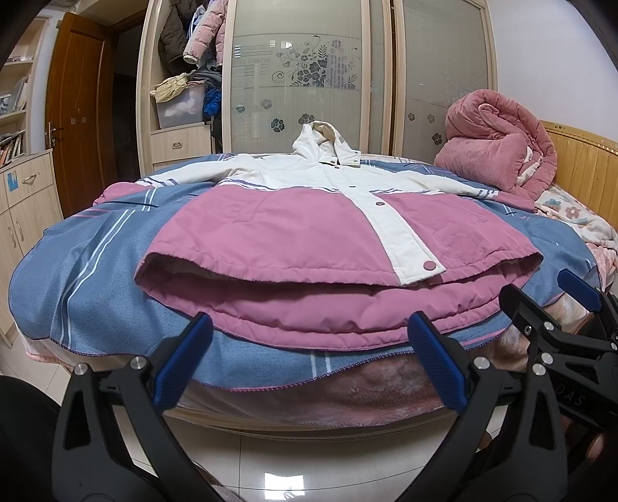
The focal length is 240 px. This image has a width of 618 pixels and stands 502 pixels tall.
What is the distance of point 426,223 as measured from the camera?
315mm

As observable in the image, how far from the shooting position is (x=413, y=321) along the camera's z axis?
0.104 meters

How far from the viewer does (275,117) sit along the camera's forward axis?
3.769ft

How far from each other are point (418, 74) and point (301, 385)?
1575mm

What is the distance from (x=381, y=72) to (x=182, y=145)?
1.253 metres

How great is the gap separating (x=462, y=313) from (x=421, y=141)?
53.79 inches

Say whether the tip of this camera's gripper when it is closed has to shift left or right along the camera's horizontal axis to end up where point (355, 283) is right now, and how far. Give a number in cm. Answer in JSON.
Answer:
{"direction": "right", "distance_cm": 4.4}

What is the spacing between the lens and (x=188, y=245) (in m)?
0.197

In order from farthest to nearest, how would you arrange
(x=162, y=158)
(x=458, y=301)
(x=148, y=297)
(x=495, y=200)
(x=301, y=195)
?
1. (x=162, y=158)
2. (x=495, y=200)
3. (x=301, y=195)
4. (x=458, y=301)
5. (x=148, y=297)

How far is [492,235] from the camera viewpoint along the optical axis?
0.900 feet

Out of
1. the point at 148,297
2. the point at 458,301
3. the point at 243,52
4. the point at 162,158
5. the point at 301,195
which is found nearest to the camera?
the point at 148,297

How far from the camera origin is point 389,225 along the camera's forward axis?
0.298m

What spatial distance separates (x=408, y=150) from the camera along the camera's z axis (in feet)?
4.188

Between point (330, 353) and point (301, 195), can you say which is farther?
point (301, 195)

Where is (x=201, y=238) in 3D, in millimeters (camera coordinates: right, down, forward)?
(-109, -7, 224)

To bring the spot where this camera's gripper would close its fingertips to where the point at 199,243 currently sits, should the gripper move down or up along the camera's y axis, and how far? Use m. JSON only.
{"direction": "up", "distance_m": 0.037}

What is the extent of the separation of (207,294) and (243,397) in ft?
0.359

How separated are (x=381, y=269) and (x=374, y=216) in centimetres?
11.1

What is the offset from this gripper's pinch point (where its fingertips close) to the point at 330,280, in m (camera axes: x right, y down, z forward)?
(0.018, -0.005, 0.075)

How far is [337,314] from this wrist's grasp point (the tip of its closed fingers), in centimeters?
7.6

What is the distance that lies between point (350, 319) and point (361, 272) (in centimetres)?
4.8

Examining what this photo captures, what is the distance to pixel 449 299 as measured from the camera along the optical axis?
214 mm

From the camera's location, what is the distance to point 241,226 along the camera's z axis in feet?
0.860

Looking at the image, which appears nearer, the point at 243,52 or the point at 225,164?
the point at 225,164

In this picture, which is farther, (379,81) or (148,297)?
(379,81)

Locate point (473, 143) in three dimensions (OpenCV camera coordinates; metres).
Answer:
(0.753, -0.470, 0.825)

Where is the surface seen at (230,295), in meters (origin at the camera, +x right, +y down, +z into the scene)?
(-0.072, 0.046, 0.206)
